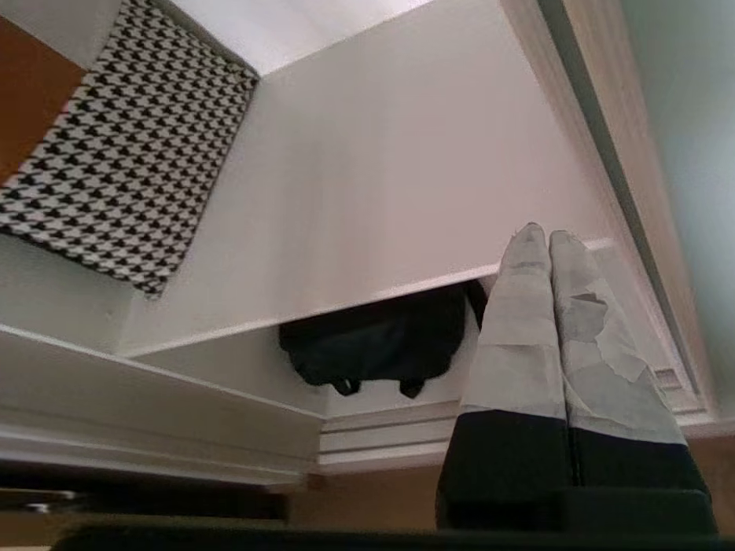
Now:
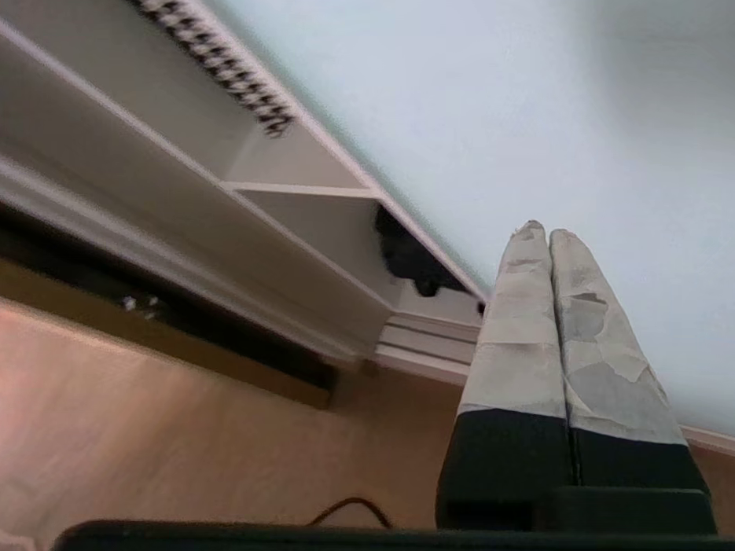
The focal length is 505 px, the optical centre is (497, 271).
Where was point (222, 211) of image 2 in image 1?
[121, 383]
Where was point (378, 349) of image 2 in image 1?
[320, 460]
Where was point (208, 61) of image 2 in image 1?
[70, 252]
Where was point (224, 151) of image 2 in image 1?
[108, 326]
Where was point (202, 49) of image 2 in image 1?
[61, 244]
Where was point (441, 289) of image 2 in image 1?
[363, 383]
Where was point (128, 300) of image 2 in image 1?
[39, 506]
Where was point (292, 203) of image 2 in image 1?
[190, 352]
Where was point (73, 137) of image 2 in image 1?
out of view
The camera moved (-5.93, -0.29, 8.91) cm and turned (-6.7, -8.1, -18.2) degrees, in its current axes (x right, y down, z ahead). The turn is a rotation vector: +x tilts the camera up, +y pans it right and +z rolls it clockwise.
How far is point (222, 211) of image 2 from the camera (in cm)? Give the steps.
In image 1: (121, 383)
Lens distortion: small
Corrected for the turn = (121, 383) rotated by (6.7, 8.1, 18.2) degrees = (217, 216)
Disparity in x = 217 - 222 = -5 px, too small to triangulate
Depth by eye: about 73.1 cm
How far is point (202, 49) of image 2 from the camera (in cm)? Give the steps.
In image 1: (61, 244)
Lens distortion: small
Corrected for the turn = (61, 244) rotated by (6.7, 8.1, 18.2) degrees = (198, 76)
Disparity in y = 76 - 49 = 27 px
Pixels from centre = 76 - 271 = -195 px
Depth = (focal length * move down - pixels from centre * move ahead) / disparity = (505 * (-0.29) - (-195) * 8.91) / 27 = (-146.45 - (-1737.45)) / 27 = 1591 / 27 = 58.9 cm
